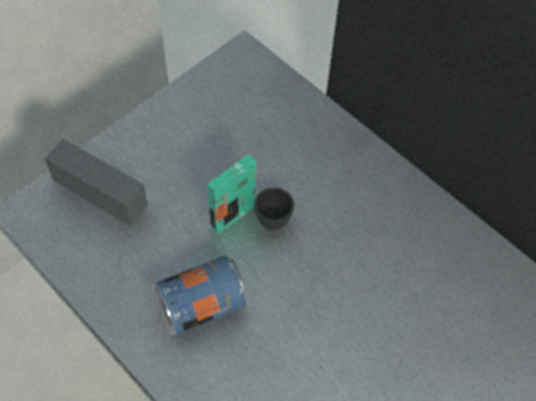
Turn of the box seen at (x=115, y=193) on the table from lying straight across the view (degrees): 32
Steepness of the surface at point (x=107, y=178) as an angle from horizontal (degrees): 0
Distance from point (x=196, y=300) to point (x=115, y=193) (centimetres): 20
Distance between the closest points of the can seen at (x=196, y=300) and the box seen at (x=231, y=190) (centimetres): 6
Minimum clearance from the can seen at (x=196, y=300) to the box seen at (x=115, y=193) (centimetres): 12
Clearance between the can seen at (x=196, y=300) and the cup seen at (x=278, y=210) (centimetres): 8
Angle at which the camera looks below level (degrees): 60
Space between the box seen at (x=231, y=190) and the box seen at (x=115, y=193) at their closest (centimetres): 10
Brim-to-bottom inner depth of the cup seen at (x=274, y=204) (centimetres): 4
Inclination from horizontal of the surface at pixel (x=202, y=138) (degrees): 0
